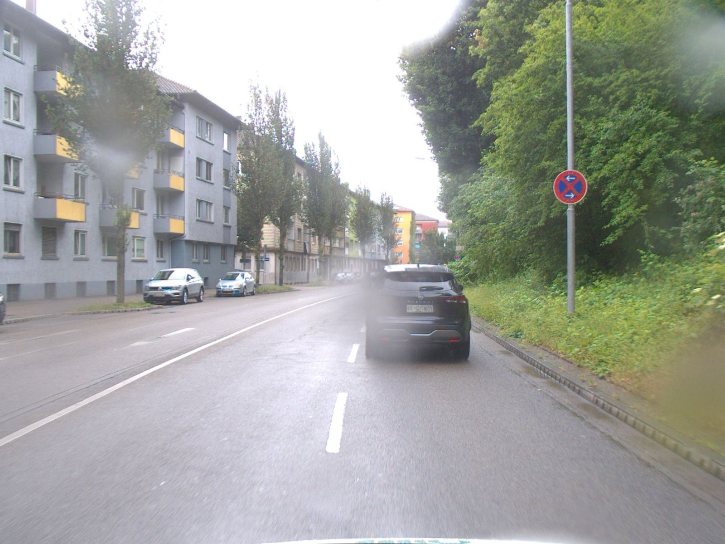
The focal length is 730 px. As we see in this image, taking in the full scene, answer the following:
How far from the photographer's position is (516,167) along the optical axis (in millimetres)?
20208

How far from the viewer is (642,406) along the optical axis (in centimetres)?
777

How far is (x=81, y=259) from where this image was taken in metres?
37.2

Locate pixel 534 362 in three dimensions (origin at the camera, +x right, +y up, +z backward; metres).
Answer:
(2.92, -1.47, -12.39)

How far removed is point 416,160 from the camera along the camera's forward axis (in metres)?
53.2

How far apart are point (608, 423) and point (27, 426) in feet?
19.2

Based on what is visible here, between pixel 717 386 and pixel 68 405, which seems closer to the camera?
pixel 717 386

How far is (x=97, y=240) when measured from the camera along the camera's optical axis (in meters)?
38.7

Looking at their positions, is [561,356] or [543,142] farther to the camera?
[543,142]

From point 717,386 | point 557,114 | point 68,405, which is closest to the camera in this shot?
point 717,386

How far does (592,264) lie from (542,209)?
3.56m

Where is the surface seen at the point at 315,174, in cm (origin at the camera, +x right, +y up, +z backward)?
(-482, 943, -7458)

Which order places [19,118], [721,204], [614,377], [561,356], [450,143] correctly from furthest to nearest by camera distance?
[450,143] > [19,118] > [721,204] > [561,356] > [614,377]

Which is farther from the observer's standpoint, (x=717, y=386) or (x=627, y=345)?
(x=627, y=345)

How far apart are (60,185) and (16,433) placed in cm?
3137

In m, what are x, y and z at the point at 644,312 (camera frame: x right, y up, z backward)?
(4.84, -0.66, -12.49)

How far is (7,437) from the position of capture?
664 cm

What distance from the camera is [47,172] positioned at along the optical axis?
1401 inches

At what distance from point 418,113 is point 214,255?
19.1m

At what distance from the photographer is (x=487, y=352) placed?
1414cm

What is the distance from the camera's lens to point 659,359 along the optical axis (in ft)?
30.9

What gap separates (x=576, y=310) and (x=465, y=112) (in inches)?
1233

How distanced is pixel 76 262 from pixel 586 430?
111 feet
